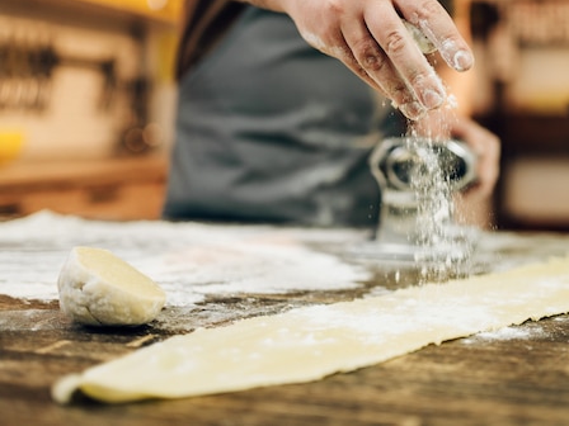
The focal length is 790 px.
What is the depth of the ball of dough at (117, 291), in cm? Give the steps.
Opposite edges: (58, 292), (164, 292)
Actual size ~ 9.4 cm
Apparent size = 164 - 58 = 106 px
Distance = focal length * actual size / apparent size = 790 * 9.4 / 106 = 70.1 cm
